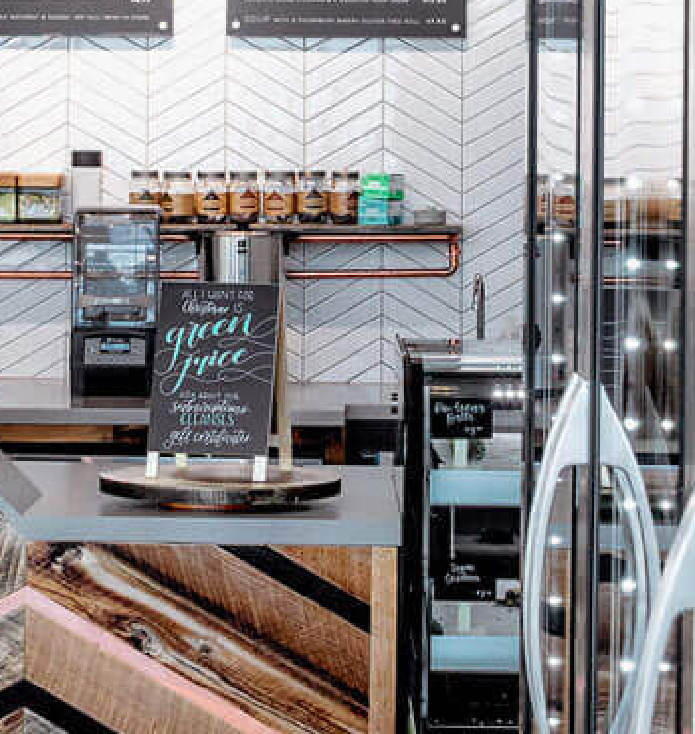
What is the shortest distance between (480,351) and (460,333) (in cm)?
242

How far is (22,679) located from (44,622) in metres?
0.09

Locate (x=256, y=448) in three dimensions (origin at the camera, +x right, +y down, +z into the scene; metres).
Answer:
(-0.14, 0.13, 2.62)

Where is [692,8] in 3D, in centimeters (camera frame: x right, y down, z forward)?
(24, -25, 120)

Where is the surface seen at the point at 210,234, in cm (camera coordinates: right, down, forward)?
(-40, -39, 486)

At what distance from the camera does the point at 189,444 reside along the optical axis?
2.63 m

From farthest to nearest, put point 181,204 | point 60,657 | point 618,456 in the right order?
1. point 181,204
2. point 60,657
3. point 618,456

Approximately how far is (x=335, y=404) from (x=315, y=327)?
20.9 inches

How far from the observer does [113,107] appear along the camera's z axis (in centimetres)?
516

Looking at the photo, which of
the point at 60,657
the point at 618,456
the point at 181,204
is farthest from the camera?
the point at 181,204

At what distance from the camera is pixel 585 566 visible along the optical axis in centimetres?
175

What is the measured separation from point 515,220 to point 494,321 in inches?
13.6

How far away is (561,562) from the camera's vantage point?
193 centimetres

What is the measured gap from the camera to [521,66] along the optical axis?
17.3 ft

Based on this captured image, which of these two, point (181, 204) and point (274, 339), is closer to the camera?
point (274, 339)

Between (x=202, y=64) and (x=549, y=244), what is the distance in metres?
3.25

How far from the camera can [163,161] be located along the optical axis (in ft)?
17.1

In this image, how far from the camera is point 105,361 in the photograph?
4741 mm

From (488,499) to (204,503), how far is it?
19.4 inches

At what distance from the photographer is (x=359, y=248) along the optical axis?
17.3ft

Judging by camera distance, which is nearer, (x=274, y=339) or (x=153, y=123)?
(x=274, y=339)

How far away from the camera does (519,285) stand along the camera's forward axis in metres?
5.35

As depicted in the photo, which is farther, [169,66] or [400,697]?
[169,66]
